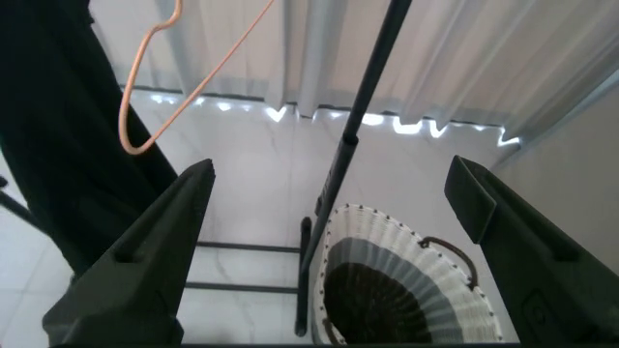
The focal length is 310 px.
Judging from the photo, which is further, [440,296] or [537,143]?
[537,143]

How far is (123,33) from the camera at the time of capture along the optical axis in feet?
3.724

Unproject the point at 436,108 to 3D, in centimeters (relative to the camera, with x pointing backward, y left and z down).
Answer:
(-150.6, -61.6, -31.7)

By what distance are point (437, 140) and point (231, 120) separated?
0.986 m

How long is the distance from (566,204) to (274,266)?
3.480 ft

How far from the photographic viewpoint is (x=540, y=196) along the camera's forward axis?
1198 mm

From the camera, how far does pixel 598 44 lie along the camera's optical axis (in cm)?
102.7

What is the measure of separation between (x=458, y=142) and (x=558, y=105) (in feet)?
1.357

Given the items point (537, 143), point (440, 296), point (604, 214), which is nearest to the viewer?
point (440, 296)

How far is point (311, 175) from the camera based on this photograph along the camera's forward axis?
4.361ft

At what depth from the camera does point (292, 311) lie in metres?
1.033

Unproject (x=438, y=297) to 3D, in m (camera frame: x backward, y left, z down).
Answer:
(-0.819, -0.341, 0.323)

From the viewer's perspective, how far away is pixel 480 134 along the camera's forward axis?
1.568m

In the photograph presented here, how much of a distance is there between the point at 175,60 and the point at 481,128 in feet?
4.794

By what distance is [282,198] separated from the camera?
125.5cm

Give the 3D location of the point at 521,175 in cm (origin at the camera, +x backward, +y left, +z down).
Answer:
(-128.8, -88.3, 0.4)

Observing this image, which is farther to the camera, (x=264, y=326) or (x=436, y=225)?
(x=436, y=225)

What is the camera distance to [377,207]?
1291 millimetres

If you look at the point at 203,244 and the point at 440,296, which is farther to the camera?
the point at 203,244

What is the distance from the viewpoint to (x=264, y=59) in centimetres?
124.3

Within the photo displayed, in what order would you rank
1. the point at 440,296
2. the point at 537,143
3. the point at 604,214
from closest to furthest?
the point at 440,296 → the point at 604,214 → the point at 537,143

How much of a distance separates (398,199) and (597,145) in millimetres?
682

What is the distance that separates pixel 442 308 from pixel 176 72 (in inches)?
51.52
